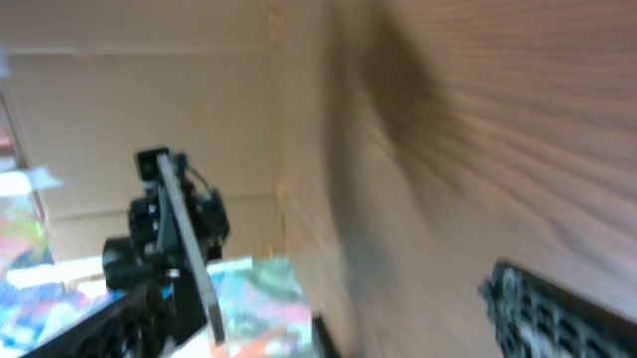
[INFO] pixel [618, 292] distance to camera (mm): 135
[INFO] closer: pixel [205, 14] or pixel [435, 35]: pixel [435, 35]
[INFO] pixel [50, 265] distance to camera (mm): 828
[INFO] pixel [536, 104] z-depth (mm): 160
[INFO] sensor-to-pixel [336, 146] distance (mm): 447
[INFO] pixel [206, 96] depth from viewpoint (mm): 789
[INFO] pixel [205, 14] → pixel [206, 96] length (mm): 186
